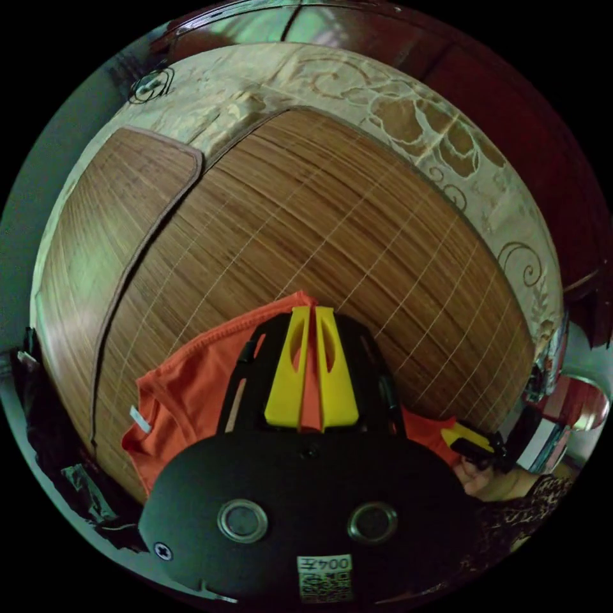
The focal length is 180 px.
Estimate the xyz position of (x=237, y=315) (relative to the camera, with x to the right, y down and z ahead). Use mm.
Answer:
(-108, 5, 258)

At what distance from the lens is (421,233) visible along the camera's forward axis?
0.259 metres

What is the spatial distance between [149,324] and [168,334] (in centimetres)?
5.0

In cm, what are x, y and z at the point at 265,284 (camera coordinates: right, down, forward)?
(-6.5, -4.1, 25.8)

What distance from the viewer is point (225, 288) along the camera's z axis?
25.5 cm

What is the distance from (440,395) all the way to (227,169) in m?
0.586

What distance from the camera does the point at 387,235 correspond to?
259 mm

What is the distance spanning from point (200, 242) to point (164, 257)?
0.077 meters

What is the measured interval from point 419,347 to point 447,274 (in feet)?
0.464

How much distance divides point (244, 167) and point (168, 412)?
0.462 meters

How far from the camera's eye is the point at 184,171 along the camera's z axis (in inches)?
9.33

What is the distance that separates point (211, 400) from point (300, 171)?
1.337ft

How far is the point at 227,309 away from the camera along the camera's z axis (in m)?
0.256

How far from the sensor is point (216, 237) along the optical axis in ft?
0.823

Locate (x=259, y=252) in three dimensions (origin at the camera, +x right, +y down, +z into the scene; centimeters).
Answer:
(-7.6, -9.0, 25.6)

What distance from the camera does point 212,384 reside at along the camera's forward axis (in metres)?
0.249

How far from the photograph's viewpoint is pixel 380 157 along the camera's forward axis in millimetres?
249

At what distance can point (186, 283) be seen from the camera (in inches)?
9.87
